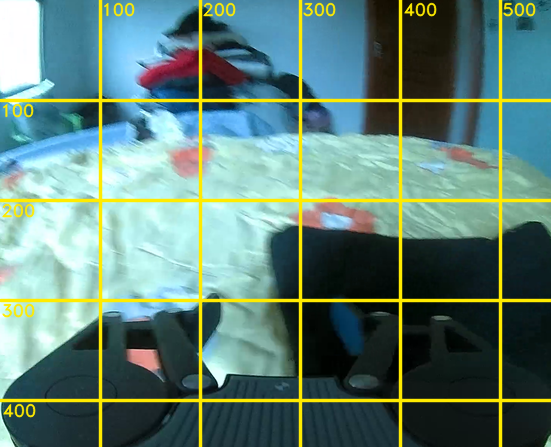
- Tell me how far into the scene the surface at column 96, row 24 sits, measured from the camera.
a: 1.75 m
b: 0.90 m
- a
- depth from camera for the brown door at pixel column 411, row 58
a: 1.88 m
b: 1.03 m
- a
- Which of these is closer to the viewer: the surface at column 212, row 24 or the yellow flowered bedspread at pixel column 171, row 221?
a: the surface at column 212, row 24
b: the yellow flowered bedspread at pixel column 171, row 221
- b
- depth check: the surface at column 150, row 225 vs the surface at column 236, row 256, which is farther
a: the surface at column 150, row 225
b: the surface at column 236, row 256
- a
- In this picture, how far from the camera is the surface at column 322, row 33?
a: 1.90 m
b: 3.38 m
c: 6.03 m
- a
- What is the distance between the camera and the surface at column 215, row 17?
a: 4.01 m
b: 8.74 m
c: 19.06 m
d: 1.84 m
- d
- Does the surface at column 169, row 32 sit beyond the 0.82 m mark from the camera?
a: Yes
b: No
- a
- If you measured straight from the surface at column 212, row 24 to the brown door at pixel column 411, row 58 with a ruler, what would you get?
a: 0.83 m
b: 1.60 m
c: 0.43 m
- b
